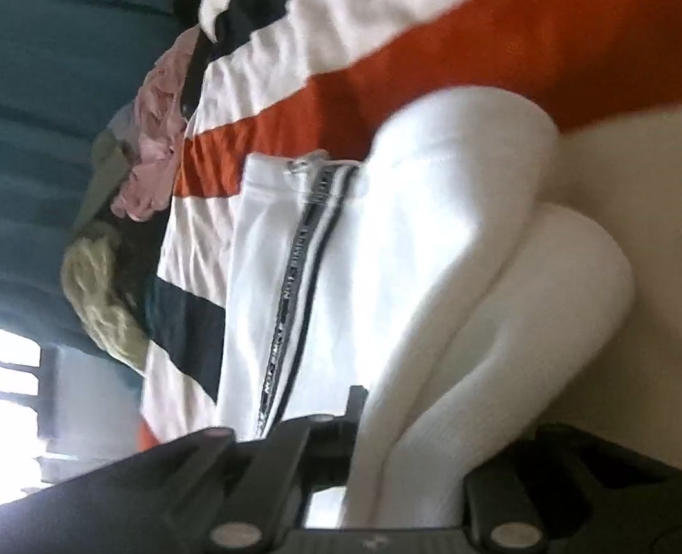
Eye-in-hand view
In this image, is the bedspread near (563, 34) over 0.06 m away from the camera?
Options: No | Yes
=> Yes
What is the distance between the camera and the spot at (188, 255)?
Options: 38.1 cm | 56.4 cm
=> 56.4 cm
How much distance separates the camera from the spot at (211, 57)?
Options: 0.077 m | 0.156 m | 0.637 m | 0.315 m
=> 0.637 m
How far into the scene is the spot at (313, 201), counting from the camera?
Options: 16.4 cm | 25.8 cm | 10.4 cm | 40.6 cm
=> 25.8 cm
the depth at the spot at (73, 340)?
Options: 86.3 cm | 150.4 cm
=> 150.4 cm
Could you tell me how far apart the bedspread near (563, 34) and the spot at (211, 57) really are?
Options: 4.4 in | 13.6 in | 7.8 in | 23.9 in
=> 23.9 in
